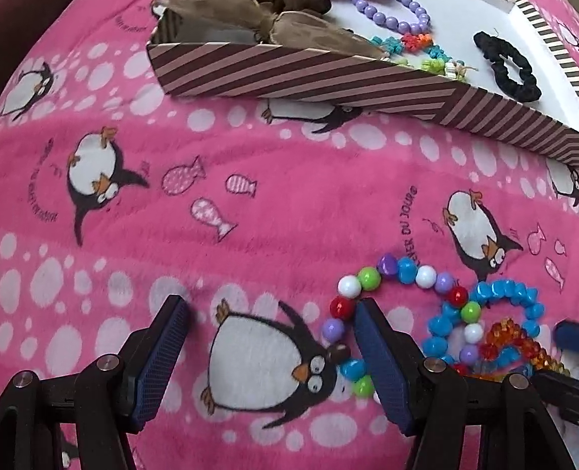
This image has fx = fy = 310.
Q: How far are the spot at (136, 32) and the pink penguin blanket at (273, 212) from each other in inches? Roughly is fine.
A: 6in.
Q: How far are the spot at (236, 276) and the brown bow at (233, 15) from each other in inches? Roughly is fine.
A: 5in.
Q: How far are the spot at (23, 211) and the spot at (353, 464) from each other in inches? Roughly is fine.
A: 8in.
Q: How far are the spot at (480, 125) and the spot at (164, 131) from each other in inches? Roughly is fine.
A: 7in.
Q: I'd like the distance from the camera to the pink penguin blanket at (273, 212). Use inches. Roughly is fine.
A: 5in.
